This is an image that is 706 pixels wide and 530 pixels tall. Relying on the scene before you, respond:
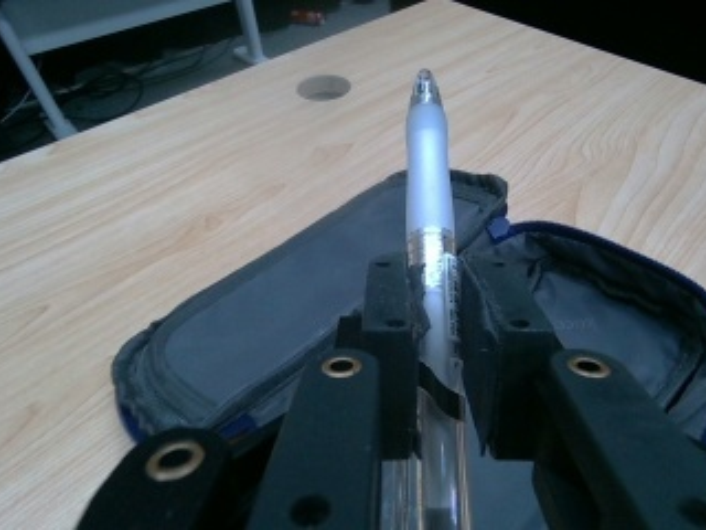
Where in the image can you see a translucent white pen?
(429, 188)

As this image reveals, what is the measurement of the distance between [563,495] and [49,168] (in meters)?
0.43

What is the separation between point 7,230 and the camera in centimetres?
34.0

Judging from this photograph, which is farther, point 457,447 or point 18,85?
point 18,85

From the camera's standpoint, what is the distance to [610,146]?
0.36 meters

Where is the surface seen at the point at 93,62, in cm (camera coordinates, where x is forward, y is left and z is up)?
(190.4, 98.9, 77.5)

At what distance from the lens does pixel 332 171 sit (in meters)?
0.36

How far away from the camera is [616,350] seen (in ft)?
0.73

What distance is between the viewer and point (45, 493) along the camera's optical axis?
0.710ft

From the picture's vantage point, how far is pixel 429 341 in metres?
0.10

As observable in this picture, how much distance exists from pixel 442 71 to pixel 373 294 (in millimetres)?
424

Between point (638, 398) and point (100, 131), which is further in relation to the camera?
point (100, 131)

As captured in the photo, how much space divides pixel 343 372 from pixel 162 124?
0.41 meters

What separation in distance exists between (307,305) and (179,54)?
2.04 metres

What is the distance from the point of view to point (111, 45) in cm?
196.3

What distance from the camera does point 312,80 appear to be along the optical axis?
0.46 m

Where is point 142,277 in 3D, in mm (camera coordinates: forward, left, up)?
(301, 128, -7)

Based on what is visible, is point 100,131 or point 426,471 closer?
point 426,471
